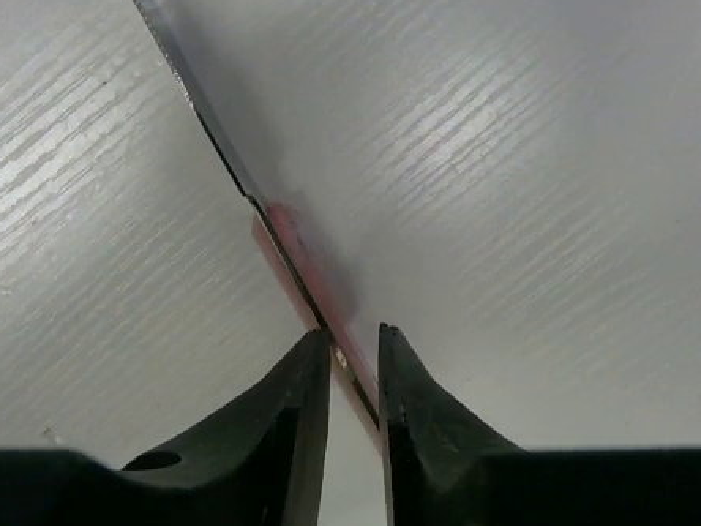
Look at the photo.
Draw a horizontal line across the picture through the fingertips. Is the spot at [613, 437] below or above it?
The spot at [613, 437] appears below the fingertips in the picture.
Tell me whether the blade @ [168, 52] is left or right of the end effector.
Going by the photo, left.
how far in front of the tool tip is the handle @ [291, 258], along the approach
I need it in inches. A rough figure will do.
1 inch.
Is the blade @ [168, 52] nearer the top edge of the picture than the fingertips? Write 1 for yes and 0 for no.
1.
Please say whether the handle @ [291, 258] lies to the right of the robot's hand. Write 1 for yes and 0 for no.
0
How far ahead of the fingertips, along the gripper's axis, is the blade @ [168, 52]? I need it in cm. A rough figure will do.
Roughly 4 centimetres ahead of the tips.
